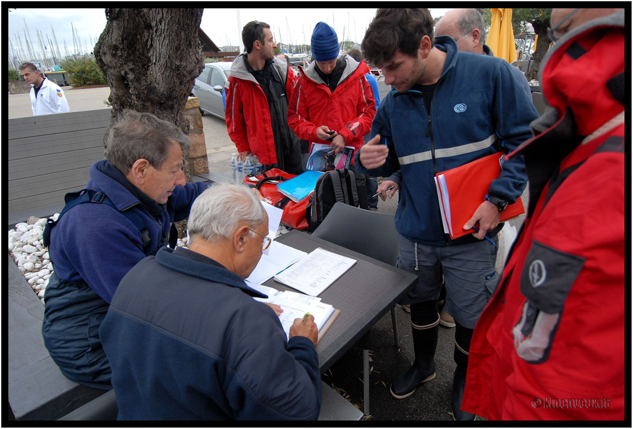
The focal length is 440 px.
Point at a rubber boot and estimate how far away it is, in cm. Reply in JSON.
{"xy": [460, 373], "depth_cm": 157.7}
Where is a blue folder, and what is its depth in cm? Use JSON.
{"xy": [299, 185], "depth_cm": 267.0}
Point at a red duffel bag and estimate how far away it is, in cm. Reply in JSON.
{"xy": [279, 198], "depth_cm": 273.5}
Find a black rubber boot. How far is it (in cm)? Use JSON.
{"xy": [421, 358], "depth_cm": 168.1}
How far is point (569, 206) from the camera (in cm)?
76.6
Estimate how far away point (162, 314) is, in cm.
95.9
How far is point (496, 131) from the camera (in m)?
1.332
